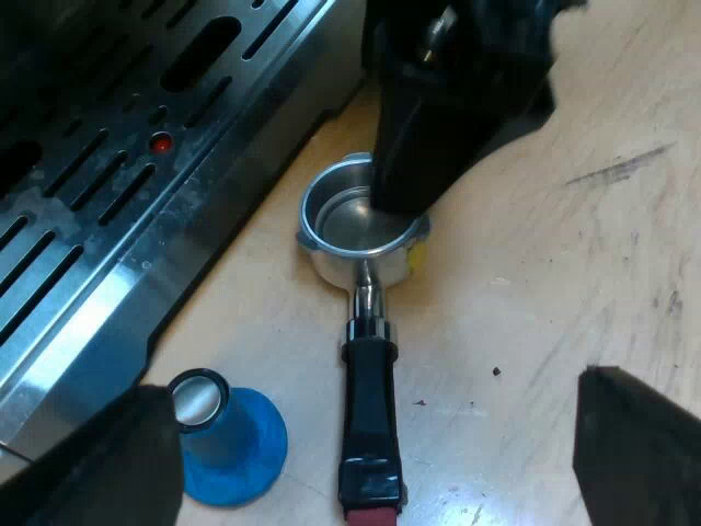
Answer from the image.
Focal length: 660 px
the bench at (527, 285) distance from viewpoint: 33.0cm
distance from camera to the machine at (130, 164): 30.1cm
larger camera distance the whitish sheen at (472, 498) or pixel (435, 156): the whitish sheen at (472, 498)
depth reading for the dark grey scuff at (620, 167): 36.2cm
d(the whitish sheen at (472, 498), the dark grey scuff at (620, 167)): 19.6cm
